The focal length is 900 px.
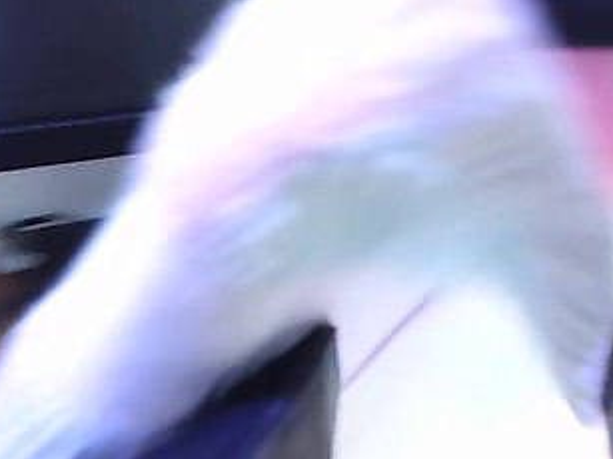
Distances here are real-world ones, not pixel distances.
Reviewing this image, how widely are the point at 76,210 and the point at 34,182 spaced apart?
0.087ft

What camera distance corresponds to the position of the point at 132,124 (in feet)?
1.17

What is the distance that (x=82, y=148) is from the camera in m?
0.35

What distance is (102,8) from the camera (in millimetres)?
336

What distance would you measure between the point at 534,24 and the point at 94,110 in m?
0.29

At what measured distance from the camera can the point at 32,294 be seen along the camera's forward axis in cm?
47.6

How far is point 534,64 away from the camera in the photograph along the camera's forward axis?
0.281 ft

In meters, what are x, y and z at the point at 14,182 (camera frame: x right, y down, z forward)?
(-0.147, -0.025, 0.490)

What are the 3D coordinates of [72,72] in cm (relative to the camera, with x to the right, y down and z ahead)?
(-8.4, -5.8, 34.3)

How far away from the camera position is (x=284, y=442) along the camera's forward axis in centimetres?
10.7

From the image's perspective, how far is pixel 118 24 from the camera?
340 mm

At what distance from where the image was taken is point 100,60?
344 millimetres

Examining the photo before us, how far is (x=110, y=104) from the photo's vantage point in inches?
13.85

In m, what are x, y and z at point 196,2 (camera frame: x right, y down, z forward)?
(-0.041, -0.085, 0.344)
